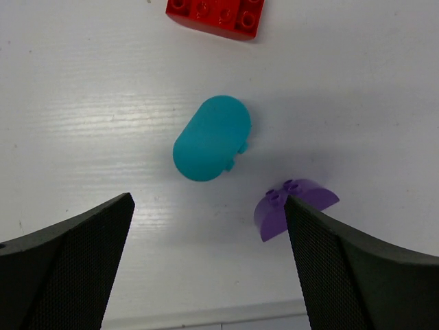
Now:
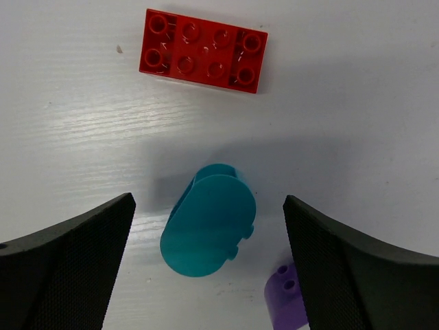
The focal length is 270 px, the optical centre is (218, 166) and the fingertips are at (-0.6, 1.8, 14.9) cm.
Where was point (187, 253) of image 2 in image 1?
[194, 158]
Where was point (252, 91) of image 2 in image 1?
[252, 36]
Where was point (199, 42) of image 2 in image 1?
out of view
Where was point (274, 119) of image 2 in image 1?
[268, 65]
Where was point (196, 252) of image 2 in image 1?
[201, 158]
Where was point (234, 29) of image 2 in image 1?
out of view
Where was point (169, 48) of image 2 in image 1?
out of view
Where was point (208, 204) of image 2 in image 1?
[213, 117]
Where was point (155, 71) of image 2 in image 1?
[178, 14]
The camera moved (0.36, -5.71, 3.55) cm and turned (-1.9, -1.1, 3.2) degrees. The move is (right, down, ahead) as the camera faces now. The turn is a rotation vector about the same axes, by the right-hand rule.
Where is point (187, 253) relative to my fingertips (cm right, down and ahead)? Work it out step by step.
Match in image 1: (194, 158)
Lens distortion: small
Corrected for the turn = (194, 158) rotated by (1.9, 1.1, -3.2) degrees = (199, 150)
Disparity in y = 150 − 253 = -103 px
Pixels from centre = 150 − 166 = -16 px
Depth = (focal length × move down − pixels from centre × move ahead) ÷ disparity = (270 × (-5.71) − (-16) × 3.55) ÷ (-103) = (-1541.7 − (-56.8)) ÷ (-103) = -1484.9 ÷ (-103) = 14.4 cm
Right of the camera = (x − centre x) × depth ÷ focal length = (187 − 218) × 14.4 ÷ 270 = -1.7 cm
Down from the camera = (y − centre y) × depth ÷ focal length = (253 − 166) × 14.4 ÷ 270 = 4.6 cm
Offset = (right, down, depth) − fingertips = (-1.7, 4.6, 14.4) − (-0.6, 1.8, 14.9) = (-1.1, 2.8, -0.5) cm
Between the fingers? maybe
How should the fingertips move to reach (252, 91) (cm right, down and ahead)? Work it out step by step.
Match in image 1: (252, 36)
Lens distortion: small
Corrected for the turn = (252, 36) rotated by (1.9, 1.1, -3.2) degrees = (250, 23)
Disparity in y = 23 − 91 = -68 px
Pixels from centre = 23 − 166 = -143 px
Depth = (focal length × move down − pixels from centre × move ahead) ÷ disparity = (270 × (-5.71) − (-143) × 3.55) ÷ (-68) = (-1541.7 − (-507.65)) ÷ (-68) = -1034.05 ÷ (-68) = 15.2 cm
Right of the camera = (x − centre x) × depth ÷ focal length = (252 − 218) × 15.2 ÷ 270 = 1.9 cm
Down from the camera = (y − centre y) × depth ÷ focal length = (91 − 166) × 15.2 ÷ 270 = -4.2 cm
Offset = (right, down, depth) − fingertips = (1.9, -4.2, 15.2) − (-0.6, 1.8, 14.9) = (2.5, -6.0, 0.3) cm
Between the fingers? no
